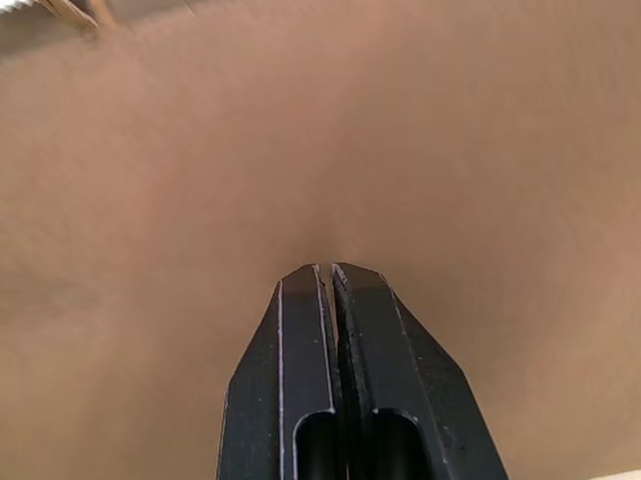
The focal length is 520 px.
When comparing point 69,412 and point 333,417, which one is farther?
point 69,412

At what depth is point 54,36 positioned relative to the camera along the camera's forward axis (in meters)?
0.09

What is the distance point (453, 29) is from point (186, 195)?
2.07 inches

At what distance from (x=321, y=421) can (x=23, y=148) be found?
6.8 centimetres

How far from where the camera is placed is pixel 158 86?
8.6cm

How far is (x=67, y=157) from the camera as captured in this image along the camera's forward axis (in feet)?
0.29

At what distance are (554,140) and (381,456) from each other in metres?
0.06

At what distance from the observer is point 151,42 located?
8.4cm

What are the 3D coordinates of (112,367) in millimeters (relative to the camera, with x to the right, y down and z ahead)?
(-43, 26, 103)

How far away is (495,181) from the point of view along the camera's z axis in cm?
9.5

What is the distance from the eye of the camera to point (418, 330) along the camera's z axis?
0.08 metres

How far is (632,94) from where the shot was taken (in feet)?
0.30

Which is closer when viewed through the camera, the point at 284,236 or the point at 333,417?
the point at 333,417

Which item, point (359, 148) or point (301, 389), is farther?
point (359, 148)

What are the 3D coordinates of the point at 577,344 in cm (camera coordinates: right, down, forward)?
(5.3, 2.2, 11.1)

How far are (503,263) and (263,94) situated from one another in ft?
0.18

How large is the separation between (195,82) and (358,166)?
31mm

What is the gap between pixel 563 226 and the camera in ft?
0.32

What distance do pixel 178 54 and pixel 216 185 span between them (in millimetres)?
23

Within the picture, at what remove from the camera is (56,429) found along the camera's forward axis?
10.7cm

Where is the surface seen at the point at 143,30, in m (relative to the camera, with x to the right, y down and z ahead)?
(-0.029, -0.034, 0.084)
